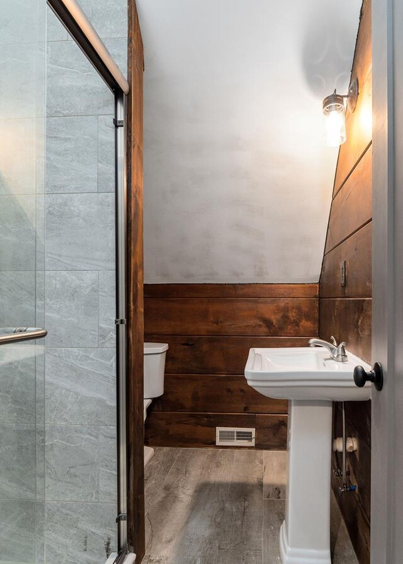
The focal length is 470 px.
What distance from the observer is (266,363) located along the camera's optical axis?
2.10 metres

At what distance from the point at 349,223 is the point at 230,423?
5.52ft

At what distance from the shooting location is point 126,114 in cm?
182

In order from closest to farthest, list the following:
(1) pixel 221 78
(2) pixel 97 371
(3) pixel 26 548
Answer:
(3) pixel 26 548 < (2) pixel 97 371 < (1) pixel 221 78

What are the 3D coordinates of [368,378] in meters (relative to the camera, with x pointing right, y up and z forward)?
(0.37, -0.21, 1.04)

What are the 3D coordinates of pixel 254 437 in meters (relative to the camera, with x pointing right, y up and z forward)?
(0.35, -1.04, 3.14)

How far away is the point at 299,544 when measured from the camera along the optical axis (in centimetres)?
181

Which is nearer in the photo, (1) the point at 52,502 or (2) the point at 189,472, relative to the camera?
(1) the point at 52,502

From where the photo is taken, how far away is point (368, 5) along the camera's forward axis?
1834mm

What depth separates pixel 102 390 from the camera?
1813mm

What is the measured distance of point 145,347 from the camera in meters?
2.98

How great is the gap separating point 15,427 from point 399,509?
764mm

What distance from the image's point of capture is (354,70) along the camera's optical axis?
2068 mm

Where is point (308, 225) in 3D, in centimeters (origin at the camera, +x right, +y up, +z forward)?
(62, 33, 276)

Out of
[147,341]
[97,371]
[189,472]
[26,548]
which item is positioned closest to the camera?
[26,548]

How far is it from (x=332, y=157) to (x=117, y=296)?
4.48 ft

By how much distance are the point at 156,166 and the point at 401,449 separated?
2046 millimetres

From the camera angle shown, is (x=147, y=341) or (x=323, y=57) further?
(x=147, y=341)

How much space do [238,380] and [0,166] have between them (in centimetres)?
251

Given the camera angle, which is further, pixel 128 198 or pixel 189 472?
pixel 189 472

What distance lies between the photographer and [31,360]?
104cm

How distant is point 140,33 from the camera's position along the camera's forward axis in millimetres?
2029

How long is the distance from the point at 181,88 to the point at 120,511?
1.86 m
